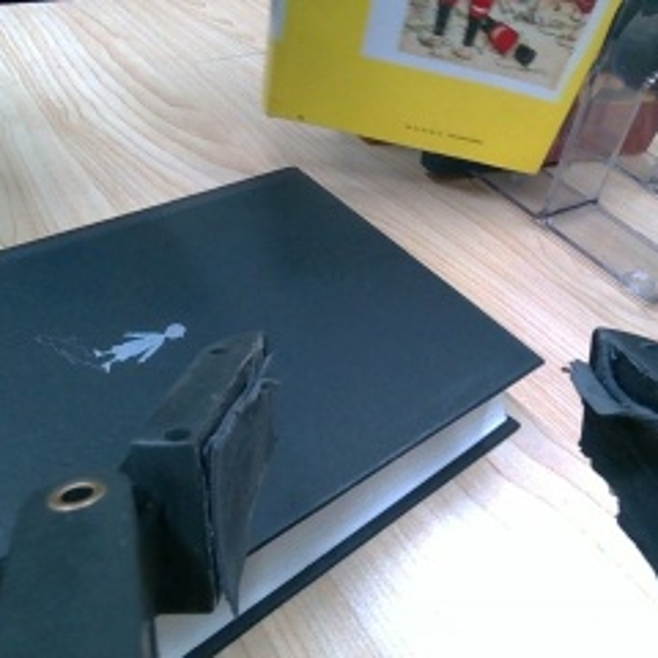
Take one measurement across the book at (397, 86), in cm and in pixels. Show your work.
True size ≈ 15.2 cm
Edges: (267, 86), (579, 86)
Size in pixels = 579 − 267 = 312 px
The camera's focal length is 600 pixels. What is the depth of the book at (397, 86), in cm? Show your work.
Depth = focal length × true size ÷ size in pixels = 600 × 15.2 ÷ 312 = 29.2 cm
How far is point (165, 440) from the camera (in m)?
0.07
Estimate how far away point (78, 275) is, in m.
0.20
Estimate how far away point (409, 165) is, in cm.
35.9
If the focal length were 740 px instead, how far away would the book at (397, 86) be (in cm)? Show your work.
Depth = focal length × true size ÷ size in pixels = 740 × 15.2 ÷ 312 = 36.1 cm
